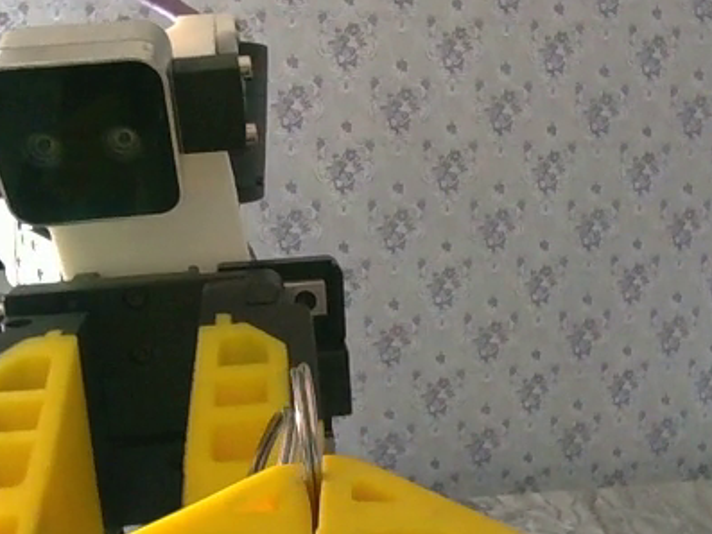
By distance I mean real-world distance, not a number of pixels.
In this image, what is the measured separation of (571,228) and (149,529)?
791mm

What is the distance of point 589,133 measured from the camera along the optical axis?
0.797 m

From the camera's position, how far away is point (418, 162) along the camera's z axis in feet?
2.496

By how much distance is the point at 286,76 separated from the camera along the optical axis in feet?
2.337

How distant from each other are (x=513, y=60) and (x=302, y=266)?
0.636 metres

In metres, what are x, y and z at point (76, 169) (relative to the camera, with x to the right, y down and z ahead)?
(-0.066, -0.023, 0.160)

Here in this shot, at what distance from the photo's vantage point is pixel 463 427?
2.747 feet

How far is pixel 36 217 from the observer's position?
0.167 m

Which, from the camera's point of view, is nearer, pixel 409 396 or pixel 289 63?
pixel 289 63

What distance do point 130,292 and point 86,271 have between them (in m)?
0.019

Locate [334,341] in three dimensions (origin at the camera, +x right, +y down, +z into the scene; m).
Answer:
(-0.006, 0.021, 0.202)

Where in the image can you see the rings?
(305, 436)

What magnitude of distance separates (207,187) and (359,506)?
0.376 ft

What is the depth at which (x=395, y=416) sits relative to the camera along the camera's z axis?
0.815m

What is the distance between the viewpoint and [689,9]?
794 mm

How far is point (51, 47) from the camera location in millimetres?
149

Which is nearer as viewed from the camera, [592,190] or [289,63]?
[289,63]
